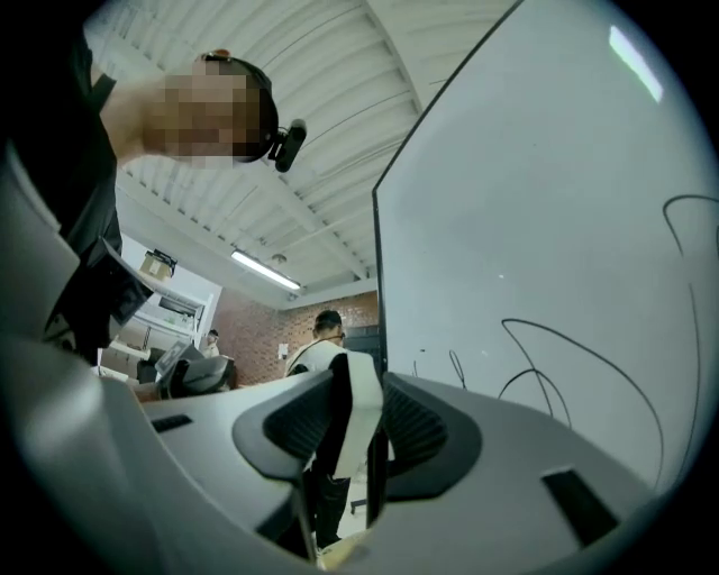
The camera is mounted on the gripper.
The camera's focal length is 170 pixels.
Q: Is the camera closer to the surface at [291, 227] than to the surface at [384, 202]?
A: nope
Q: Between the surface at [255, 210] and the surface at [331, 203], how far is it in centimeters?
A: 100 cm or so.
Q: How far are the surface at [230, 368] and the surface at [263, 228] from each other in centimeters?
A: 253 cm
Q: From the camera, how far is the surface at [230, 368] in centimeters?
A: It's about 13 cm away.
